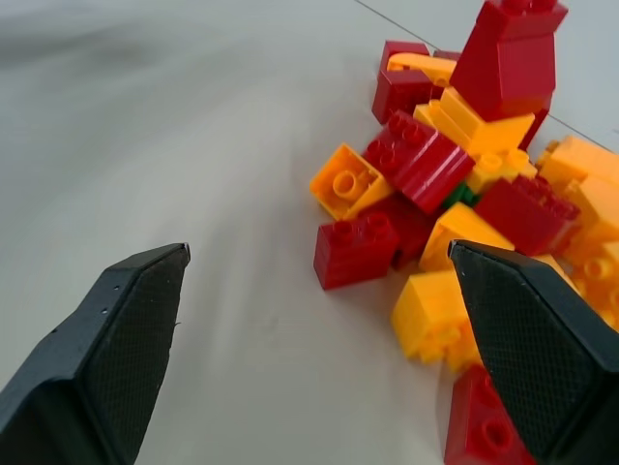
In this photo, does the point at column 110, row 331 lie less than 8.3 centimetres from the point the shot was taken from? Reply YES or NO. YES
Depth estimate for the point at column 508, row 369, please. 7.6 centimetres
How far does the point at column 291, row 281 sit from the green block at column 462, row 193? 8.6 centimetres
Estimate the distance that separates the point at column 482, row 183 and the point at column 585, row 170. 6.0 centimetres
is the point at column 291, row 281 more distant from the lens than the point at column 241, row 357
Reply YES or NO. YES
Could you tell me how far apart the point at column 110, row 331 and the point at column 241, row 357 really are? 9.1 centimetres
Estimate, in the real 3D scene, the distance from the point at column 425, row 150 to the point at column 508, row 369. 10.8 centimetres
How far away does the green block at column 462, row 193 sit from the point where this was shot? 17.1 centimetres
